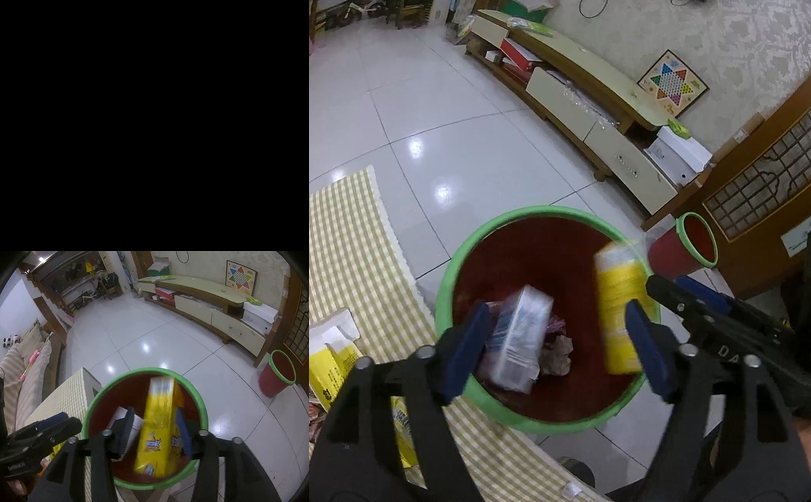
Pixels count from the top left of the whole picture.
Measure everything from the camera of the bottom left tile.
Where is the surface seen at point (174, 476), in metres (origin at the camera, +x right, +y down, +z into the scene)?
(0.030, 0.150, 0.139)

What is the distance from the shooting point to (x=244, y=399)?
1.921 ft

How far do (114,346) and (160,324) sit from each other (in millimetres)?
520

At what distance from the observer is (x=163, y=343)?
96.6 centimetres

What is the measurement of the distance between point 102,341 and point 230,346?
51.19 inches

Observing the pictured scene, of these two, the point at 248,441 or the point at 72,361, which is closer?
the point at 248,441

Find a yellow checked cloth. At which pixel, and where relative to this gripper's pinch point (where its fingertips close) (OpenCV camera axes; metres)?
(65, 398), offset (-0.293, 0.018, 0.179)

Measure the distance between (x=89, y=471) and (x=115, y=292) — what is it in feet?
10.390

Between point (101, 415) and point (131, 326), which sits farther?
point (131, 326)

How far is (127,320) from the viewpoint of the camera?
1.351m

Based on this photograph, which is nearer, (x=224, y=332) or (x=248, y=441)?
(x=248, y=441)

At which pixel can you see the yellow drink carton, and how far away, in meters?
(160, 425), 0.135 meters

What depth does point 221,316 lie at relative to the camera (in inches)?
27.27

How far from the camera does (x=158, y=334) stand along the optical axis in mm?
1046

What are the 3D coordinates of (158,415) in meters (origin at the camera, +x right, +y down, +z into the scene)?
(0.005, 0.043, 0.143)

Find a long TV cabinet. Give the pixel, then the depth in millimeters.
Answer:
(208, 307), 738 millimeters

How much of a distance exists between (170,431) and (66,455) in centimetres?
11.2

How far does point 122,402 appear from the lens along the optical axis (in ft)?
0.973

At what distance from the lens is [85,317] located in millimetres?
2029

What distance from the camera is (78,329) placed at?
5.677ft
